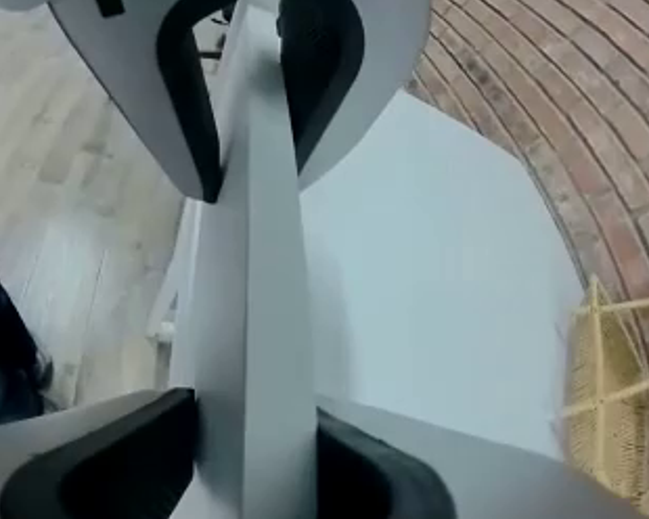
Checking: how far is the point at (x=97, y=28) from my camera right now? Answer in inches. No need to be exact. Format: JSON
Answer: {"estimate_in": 2}
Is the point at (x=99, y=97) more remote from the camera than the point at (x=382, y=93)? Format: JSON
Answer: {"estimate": true}
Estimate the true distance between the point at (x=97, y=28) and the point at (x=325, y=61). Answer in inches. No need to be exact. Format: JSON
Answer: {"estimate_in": 3}
